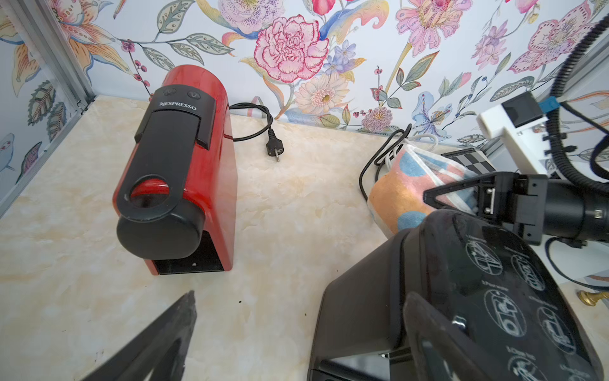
Looking at the gripper, is the cloth at pixel 422,171 off to its left or its right?
right

Is the red coffee machine at pixel 176,188 to your left, gripper-wise?
yes

By how much should the gripper move forward to bring its tips level with the cloth at pixel 422,171? A rough figure will do.
8 inches

Is the red coffee machine at pixel 176,188 still farther away than 1.3 inches along the line the tool tip is pointing?
yes

